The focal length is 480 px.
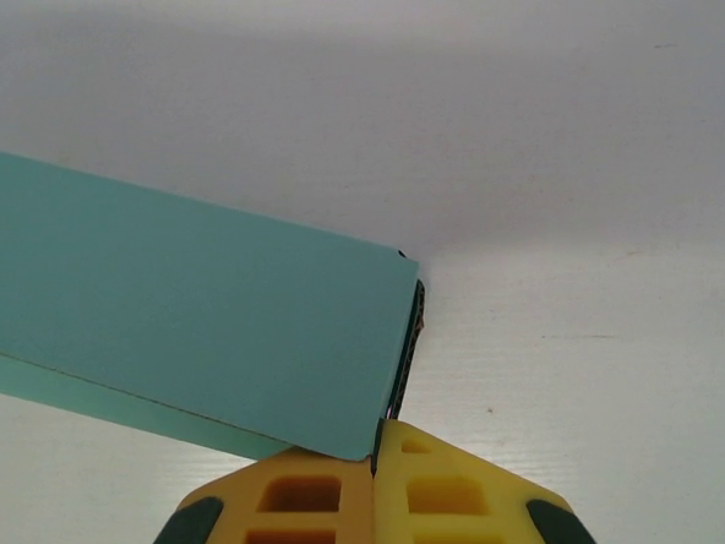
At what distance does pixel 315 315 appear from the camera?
0.093m

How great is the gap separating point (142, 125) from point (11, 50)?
71 mm

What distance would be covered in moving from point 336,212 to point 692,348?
0.491ft

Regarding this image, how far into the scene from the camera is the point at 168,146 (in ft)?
0.676

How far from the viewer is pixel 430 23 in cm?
18.9

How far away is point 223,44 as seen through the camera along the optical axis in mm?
201

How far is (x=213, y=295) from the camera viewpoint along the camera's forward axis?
95 millimetres

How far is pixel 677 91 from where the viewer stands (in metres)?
0.178

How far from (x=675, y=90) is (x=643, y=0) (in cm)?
3.6

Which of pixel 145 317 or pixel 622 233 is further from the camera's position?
pixel 622 233

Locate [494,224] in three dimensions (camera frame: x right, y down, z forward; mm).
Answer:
(52, -19, 189)

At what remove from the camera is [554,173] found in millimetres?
185

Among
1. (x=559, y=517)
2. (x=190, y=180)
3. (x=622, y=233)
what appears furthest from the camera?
(x=190, y=180)

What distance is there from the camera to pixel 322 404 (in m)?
0.083

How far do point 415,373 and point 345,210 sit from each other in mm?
72

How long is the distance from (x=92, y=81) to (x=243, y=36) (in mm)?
70

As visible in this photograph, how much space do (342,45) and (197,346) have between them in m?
0.151

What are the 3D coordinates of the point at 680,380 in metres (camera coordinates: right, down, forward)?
(0.124, 0.042, 0.181)

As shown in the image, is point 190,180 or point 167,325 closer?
point 167,325

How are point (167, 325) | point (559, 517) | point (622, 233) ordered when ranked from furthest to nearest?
point (622, 233), point (167, 325), point (559, 517)

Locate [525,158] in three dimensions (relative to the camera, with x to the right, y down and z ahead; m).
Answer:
(0.064, -0.045, 0.186)

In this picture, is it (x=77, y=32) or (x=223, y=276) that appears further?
(x=77, y=32)

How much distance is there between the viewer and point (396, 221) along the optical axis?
7.63 inches
